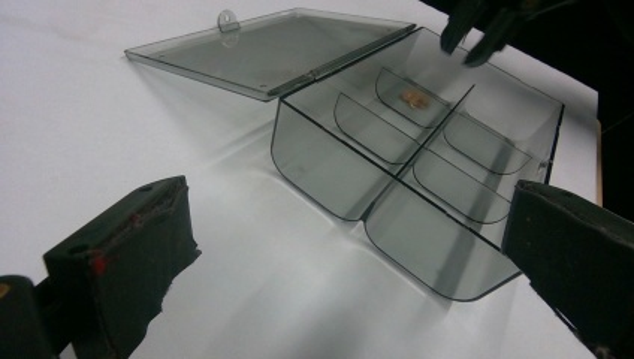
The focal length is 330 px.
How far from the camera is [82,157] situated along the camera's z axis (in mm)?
153

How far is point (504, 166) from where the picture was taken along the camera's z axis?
23.5 centimetres

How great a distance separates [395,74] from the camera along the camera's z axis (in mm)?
273

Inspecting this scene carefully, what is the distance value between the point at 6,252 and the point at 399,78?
0.27m

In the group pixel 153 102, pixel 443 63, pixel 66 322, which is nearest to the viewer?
pixel 66 322

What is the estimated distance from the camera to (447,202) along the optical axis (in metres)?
0.19

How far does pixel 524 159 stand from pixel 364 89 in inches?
4.99

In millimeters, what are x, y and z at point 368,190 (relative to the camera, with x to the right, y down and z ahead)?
(23, 5, 143)

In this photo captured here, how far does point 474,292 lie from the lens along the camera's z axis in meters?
0.14

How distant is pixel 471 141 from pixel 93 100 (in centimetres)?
25.2

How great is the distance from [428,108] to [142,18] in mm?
234

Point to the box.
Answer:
(417,186)

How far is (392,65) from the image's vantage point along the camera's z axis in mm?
255

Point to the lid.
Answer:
(269, 48)

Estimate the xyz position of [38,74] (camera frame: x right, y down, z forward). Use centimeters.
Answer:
(-15.7, -6.0, 18.1)

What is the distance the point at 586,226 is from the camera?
0.216 ft

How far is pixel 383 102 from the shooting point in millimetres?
252

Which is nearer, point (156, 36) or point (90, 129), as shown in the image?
point (90, 129)

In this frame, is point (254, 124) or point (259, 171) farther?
point (254, 124)
